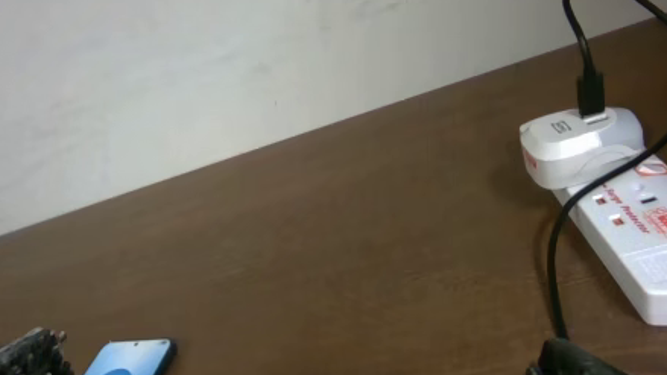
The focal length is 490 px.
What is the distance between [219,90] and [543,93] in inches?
14.51

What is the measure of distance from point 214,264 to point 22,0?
1.291 ft

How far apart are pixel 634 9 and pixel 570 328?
45.5 cm

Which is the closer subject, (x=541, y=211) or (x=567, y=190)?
(x=567, y=190)

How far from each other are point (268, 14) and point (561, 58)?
0.336 m

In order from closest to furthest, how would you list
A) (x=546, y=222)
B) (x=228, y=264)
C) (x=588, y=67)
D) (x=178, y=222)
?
(x=588, y=67)
(x=546, y=222)
(x=228, y=264)
(x=178, y=222)

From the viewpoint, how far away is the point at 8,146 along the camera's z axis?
0.638 m

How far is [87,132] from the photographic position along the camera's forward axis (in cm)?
63.0

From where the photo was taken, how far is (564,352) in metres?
0.088

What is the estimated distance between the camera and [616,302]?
11.35 inches

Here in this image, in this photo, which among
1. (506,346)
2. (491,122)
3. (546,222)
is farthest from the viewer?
(491,122)

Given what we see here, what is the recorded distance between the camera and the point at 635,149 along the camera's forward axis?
33.4cm

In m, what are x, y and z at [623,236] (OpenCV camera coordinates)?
(0.167, 0.028, 0.294)

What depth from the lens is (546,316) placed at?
0.969ft

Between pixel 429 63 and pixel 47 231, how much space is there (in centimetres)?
56.1

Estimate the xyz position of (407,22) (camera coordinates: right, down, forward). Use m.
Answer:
(0.085, -0.192, 0.571)

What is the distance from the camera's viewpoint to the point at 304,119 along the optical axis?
2.068 ft

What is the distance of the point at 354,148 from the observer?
0.556 meters

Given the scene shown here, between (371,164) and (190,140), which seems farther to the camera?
(190,140)

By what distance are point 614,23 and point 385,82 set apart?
10.56 inches

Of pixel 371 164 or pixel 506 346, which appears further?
pixel 371 164

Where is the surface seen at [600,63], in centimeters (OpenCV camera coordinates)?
(27.9, -13.1, 52.9)

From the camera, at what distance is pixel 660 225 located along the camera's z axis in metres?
0.290
